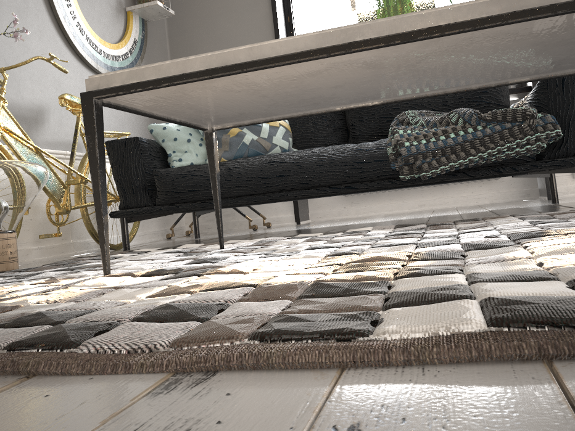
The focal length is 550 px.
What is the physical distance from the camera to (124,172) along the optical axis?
2750 millimetres

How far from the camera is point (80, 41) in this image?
10.8 ft

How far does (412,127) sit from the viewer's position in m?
2.46

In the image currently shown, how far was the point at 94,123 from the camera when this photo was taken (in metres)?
1.29

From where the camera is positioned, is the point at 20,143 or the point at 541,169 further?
the point at 20,143

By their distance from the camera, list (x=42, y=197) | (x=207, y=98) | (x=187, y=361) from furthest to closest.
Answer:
1. (x=42, y=197)
2. (x=207, y=98)
3. (x=187, y=361)

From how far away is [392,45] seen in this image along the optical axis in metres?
1.10

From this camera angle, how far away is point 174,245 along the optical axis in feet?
9.90

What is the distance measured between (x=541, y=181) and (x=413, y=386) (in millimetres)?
3860

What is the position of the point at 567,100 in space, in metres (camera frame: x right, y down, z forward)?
(1.13, -0.46, 2.18)

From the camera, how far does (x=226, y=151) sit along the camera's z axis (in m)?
2.78

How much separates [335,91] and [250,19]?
9.84 feet

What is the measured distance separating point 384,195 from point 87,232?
224 cm

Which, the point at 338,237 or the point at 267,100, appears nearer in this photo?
the point at 267,100

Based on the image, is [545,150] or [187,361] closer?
[187,361]

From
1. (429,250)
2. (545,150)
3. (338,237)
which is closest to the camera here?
(429,250)

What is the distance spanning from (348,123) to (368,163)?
2.45 feet

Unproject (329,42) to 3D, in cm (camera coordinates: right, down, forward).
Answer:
(9, -37, 114)

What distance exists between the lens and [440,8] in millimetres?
1076

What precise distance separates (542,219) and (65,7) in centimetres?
287

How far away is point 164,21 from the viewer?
4.46 meters

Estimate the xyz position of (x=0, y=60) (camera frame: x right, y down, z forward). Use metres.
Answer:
(-1.45, -0.79, 2.73)

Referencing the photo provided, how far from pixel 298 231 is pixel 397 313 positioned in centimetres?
246
